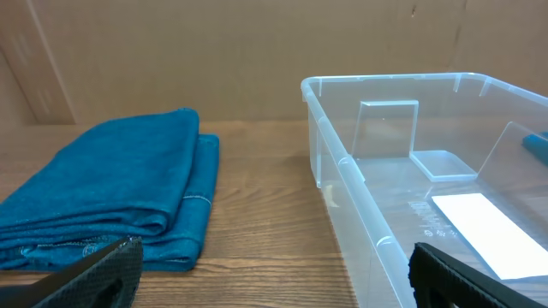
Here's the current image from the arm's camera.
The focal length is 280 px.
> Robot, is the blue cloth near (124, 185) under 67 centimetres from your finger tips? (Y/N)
Y
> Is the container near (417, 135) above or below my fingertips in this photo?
above
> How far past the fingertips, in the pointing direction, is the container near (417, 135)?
34.8 centimetres
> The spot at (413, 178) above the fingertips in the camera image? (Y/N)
Y
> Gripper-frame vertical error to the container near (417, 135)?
9.8 centimetres down
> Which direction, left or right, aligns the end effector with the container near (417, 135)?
right
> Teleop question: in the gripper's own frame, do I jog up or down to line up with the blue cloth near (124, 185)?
down
